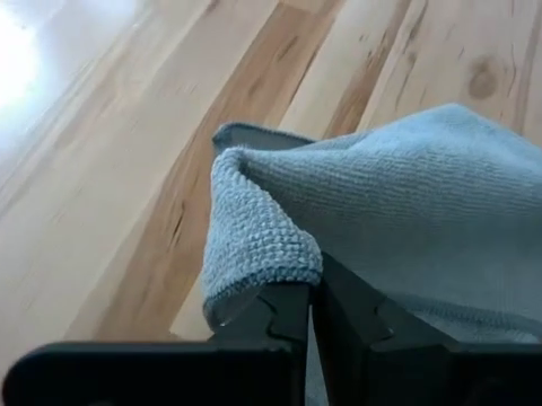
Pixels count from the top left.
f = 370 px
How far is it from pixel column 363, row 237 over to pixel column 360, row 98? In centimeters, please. 12.0 centimeters
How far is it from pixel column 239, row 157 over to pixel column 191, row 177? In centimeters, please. 9.3 centimeters
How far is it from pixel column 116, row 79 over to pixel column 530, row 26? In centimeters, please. 29.9 centimeters
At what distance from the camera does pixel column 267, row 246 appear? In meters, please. 0.090 meters
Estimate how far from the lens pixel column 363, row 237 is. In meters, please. 0.150 meters
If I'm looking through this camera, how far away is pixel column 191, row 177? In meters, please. 0.210 meters
